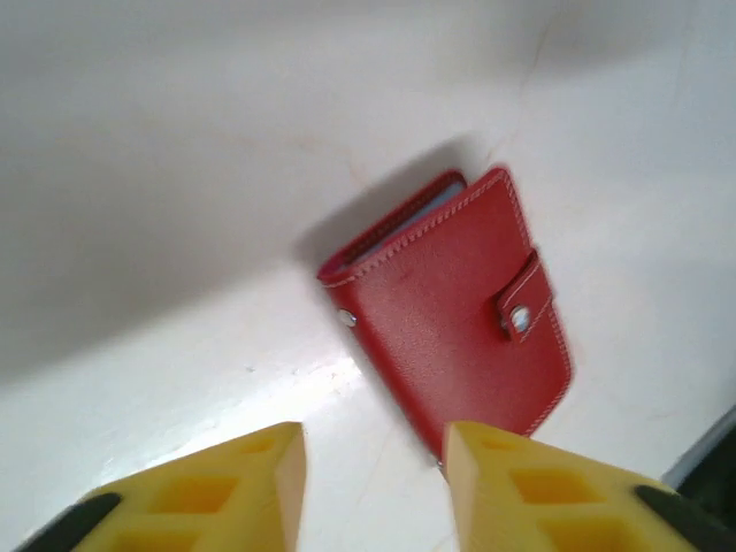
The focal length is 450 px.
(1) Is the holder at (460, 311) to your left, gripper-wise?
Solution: no
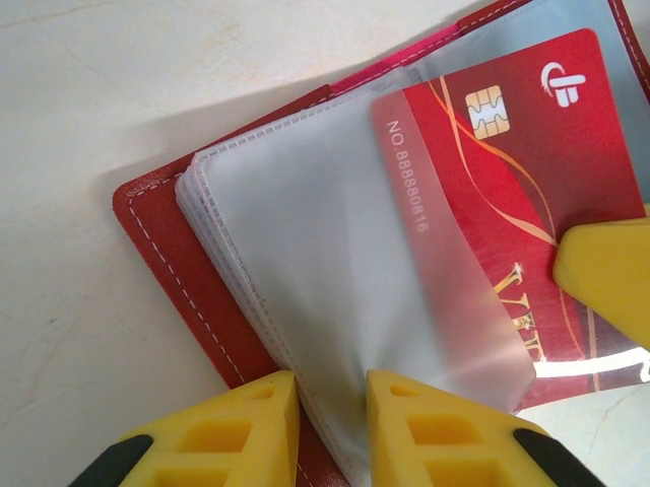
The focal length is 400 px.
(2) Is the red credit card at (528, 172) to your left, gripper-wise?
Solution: no
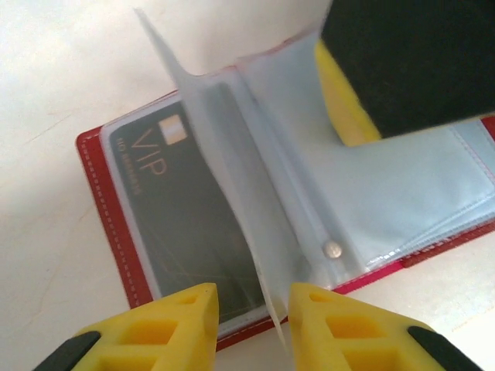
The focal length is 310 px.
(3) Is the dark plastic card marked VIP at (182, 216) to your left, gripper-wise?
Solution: yes
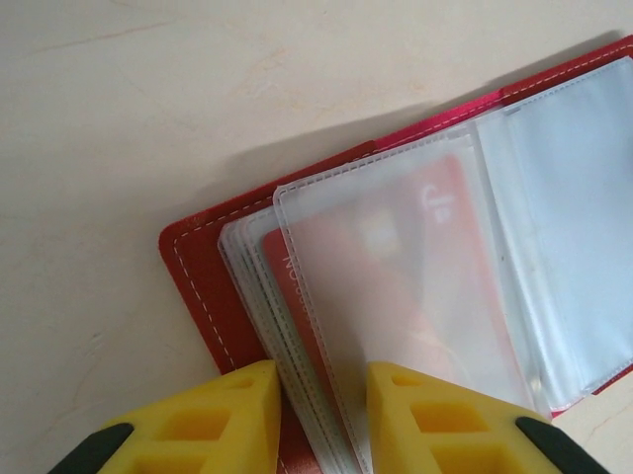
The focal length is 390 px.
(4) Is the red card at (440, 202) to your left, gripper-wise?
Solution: no
